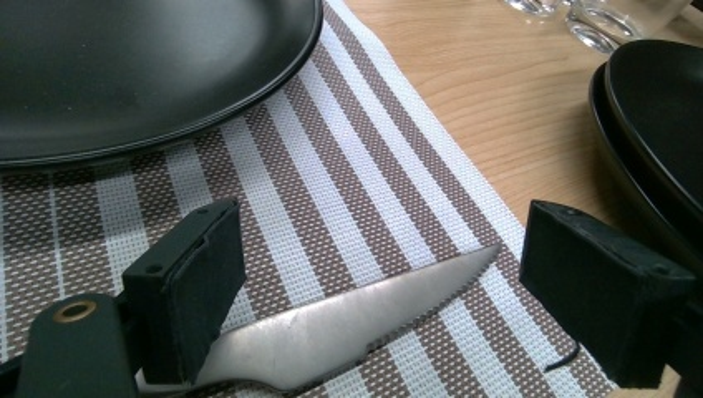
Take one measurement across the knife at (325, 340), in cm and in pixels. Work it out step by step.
Real size ≈ 2.1 cm
Opposite edges: (314, 304), (336, 372)
Size in pixels = √((336 - 314)² + (372 - 304)²) = 71 px
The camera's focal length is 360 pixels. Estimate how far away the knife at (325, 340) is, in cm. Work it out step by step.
Distance = focal length × real size / size in pixels = 360 × 2.1 / 71 = 10.6 cm
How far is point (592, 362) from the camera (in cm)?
12.7
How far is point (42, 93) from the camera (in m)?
0.130
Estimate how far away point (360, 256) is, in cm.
13.0
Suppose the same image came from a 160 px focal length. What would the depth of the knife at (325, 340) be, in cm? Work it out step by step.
Distance = focal length × real size / size in pixels = 160 × 2.1 / 71 = 4.7 cm
